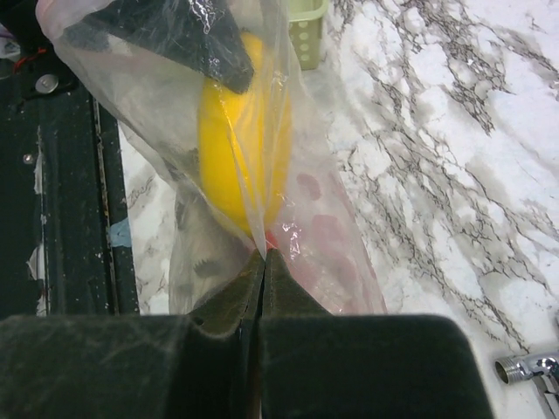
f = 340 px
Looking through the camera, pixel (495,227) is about 310 mm away.
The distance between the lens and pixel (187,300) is 315 mm.
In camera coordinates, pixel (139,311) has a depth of 323 mm.
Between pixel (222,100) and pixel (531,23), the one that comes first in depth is pixel (222,100).
